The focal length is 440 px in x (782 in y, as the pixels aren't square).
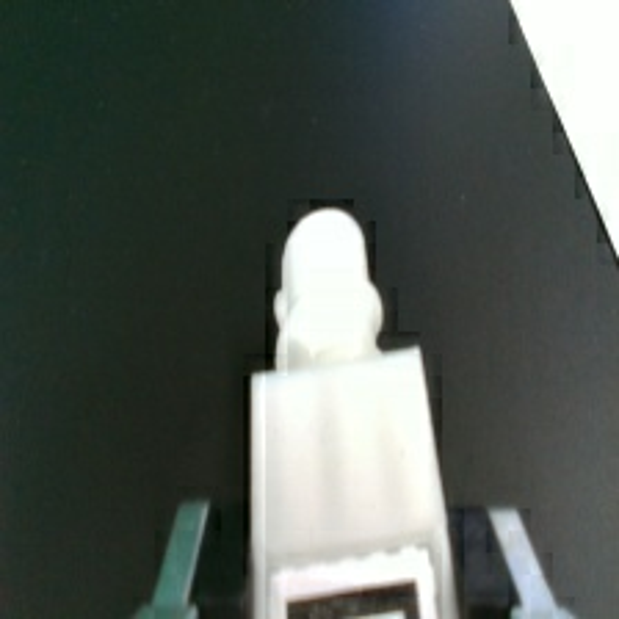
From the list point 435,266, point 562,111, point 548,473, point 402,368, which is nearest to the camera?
point 402,368

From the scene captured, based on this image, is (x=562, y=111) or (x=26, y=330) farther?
(x=562, y=111)

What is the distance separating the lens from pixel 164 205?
13.4 cm

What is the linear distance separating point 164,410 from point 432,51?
0.377ft

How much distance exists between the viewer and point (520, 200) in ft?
0.439

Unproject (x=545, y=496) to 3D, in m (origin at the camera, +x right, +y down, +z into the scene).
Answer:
(0.054, 0.025, 0.103)

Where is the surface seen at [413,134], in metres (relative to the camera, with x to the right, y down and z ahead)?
(0.033, -0.032, 0.144)

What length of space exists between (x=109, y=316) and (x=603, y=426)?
5.12 inches

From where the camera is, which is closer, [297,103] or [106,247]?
[106,247]

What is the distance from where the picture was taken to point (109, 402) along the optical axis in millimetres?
112

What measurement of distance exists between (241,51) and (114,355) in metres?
0.078

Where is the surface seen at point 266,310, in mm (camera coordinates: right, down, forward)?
(-13, 1, 121)

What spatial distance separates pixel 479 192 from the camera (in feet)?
0.443

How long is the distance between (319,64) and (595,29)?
0.103m

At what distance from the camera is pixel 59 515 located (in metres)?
0.102

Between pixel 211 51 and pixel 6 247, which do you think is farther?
pixel 211 51

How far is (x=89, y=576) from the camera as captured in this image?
0.319 feet

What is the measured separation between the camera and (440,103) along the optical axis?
0.489 ft

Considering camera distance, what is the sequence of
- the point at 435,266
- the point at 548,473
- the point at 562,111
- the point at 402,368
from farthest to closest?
the point at 562,111
the point at 435,266
the point at 548,473
the point at 402,368

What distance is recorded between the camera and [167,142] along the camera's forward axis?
0.143 meters

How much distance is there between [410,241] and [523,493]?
4.8cm

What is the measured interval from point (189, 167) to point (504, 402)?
10.0 cm

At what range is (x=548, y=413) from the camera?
11.0cm
